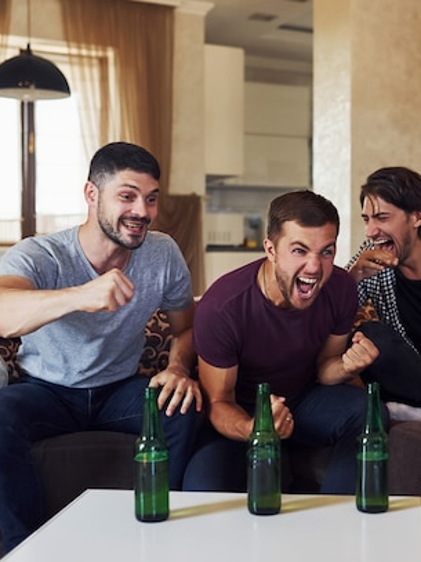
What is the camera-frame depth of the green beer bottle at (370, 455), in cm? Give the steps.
Edges: (372, 382), (372, 513)
Real span across the view ≈ 24.1 cm
Apparent span = 513 − 382 = 131 px
Focal length ≈ 870 px
Depth = focal length × real span / apparent span = 870 × 24.1 / 131 = 160.1 cm
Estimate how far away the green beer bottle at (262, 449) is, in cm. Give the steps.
Edges: (262, 383), (264, 515)
Real span across the view ≈ 24.4 cm
Apparent span = √((264 − 262)² + (515 − 383)²) = 132 px
Depth = focal length × real span / apparent span = 870 × 24.4 / 132 = 160.8 cm
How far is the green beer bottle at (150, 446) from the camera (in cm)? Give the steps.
Edges: (152, 387), (151, 522)
Real span across the view ≈ 24.6 cm
Apparent span = √((152 − 151)² + (522 − 387)²) = 135 px
Depth = focal length × real span / apparent span = 870 × 24.6 / 135 = 158.5 cm
